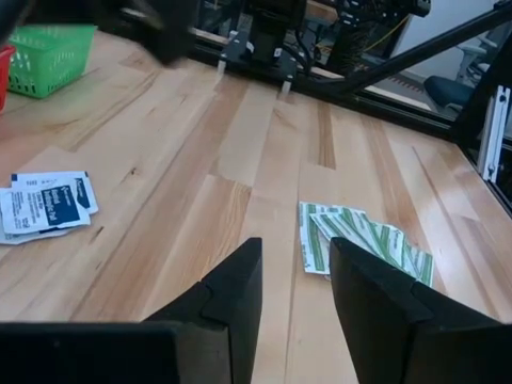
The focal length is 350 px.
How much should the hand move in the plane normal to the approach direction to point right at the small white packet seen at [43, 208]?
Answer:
The in-plane displacement from the gripper axis to the small white packet seen at [43, 208] amounts to 162 millimeters left and 32 millimeters down.
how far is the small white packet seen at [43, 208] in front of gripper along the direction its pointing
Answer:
The axial distance from the jaws to the small white packet seen at [43, 208] is 119 millimeters.
